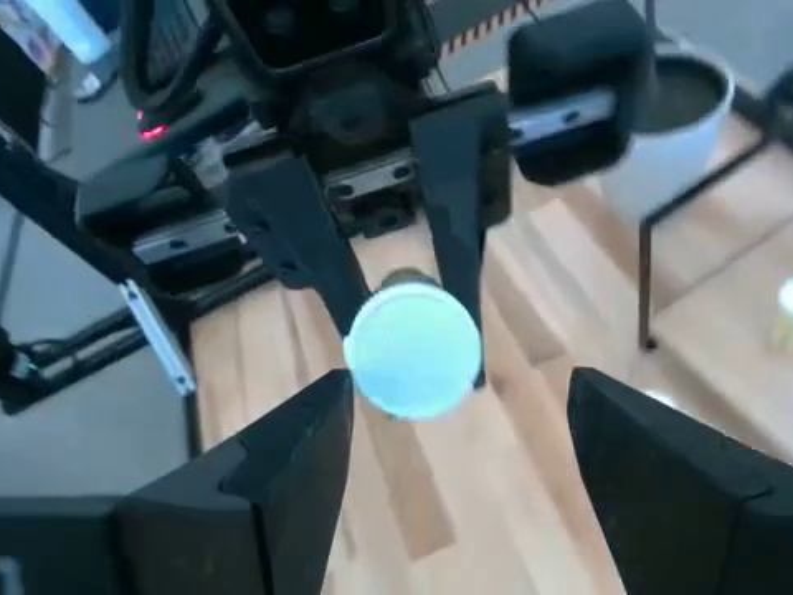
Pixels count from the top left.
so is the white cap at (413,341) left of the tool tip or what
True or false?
True.
